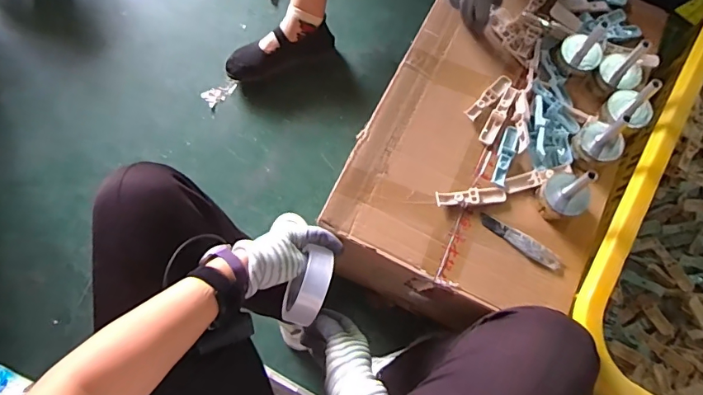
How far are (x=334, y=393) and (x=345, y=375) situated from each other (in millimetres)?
26

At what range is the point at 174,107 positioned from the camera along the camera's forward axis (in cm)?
100.6

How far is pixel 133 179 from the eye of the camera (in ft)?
1.77

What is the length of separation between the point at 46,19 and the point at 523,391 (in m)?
1.14

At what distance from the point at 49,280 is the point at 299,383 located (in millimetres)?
514

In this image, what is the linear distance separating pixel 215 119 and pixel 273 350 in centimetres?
49.2

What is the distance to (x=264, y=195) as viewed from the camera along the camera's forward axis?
98.9 cm

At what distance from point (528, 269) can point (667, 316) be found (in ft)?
1.35

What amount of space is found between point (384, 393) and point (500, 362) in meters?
0.14

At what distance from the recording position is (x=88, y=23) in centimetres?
102.2

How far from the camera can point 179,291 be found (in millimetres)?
490

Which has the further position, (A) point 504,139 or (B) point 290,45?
(B) point 290,45

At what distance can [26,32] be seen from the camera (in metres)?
1.00

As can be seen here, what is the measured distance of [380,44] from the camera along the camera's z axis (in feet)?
3.57

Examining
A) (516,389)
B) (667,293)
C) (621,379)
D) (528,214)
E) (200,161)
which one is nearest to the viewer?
(516,389)

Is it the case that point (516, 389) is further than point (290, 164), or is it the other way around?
point (290, 164)

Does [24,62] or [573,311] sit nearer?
[573,311]

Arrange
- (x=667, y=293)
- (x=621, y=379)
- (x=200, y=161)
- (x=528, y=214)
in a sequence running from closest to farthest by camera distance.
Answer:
(x=621, y=379), (x=528, y=214), (x=667, y=293), (x=200, y=161)

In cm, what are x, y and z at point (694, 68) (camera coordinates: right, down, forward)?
(48.9, -18.5, 67.9)

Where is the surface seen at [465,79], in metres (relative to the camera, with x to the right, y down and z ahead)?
(0.172, -0.178, 0.715)

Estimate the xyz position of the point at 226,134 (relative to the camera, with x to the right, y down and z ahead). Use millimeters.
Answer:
(-266, -133, 1004)

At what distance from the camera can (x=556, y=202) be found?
0.63 meters

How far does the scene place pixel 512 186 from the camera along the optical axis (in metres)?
0.67
